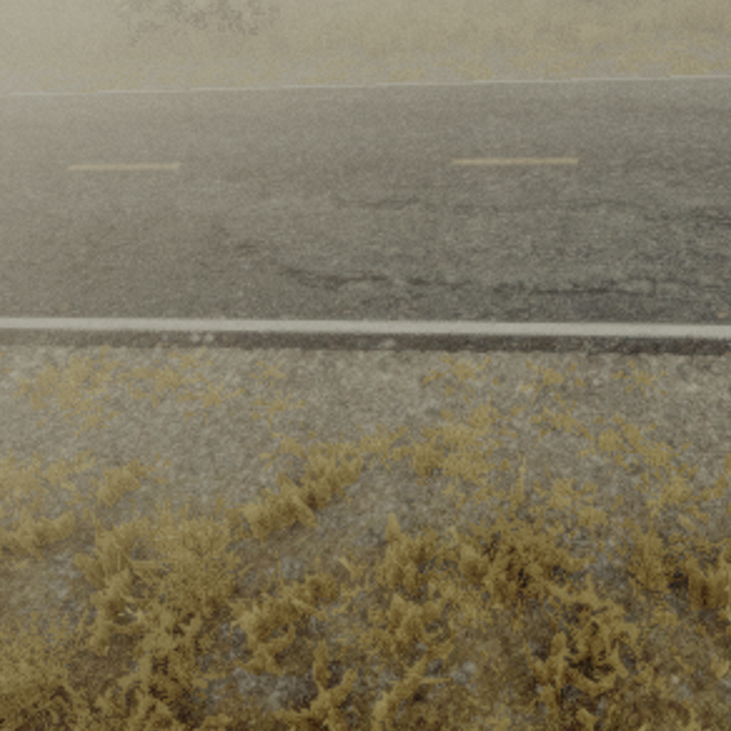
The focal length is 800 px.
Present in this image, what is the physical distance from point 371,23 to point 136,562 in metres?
12.9

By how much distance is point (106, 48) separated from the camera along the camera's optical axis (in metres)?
17.9

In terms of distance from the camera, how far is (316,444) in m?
7.53

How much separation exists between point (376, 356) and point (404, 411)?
842 millimetres

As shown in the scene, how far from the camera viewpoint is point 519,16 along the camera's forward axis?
16.3 meters

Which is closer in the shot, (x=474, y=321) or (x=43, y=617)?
(x=43, y=617)

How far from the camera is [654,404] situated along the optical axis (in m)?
7.15

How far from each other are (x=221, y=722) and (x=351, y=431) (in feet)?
8.29

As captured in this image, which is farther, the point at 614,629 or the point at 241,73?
the point at 241,73

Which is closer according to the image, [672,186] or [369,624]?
[369,624]

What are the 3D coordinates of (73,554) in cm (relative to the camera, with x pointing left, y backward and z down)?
(219, -709, 138)

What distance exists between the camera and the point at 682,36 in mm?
14731

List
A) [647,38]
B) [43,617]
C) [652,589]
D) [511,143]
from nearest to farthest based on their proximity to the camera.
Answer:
1. [652,589]
2. [43,617]
3. [511,143]
4. [647,38]

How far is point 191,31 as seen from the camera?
1797cm

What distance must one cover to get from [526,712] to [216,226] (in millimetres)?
7046

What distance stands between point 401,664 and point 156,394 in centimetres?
395

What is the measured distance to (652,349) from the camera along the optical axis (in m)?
7.59

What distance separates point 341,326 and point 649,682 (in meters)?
4.58

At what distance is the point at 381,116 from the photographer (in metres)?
12.7

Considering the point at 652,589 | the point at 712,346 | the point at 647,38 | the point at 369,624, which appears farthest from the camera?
the point at 647,38

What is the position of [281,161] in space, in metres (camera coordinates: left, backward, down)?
(1.19, -11.74, -3.03)

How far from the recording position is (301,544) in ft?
22.1

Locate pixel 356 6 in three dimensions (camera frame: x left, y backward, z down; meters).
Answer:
(0.23, -18.33, -8.64)
